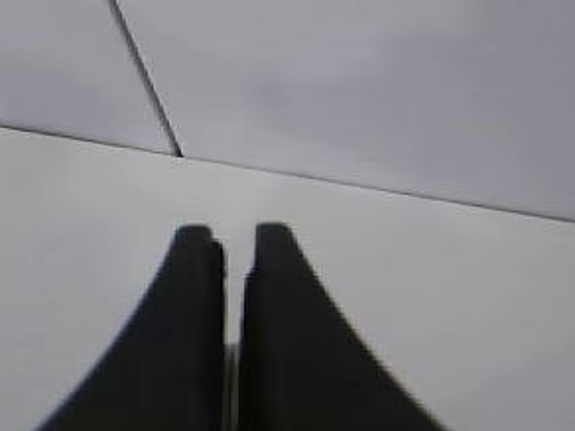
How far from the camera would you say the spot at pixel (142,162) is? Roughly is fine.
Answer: 0.40 m
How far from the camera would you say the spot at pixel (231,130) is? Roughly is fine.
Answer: 0.37 m
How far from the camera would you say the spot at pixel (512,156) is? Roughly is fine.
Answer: 0.33 m
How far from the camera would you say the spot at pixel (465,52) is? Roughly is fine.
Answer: 0.29 m
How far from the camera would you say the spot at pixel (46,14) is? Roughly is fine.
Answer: 0.33 m
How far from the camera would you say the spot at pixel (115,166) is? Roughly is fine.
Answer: 0.40 m
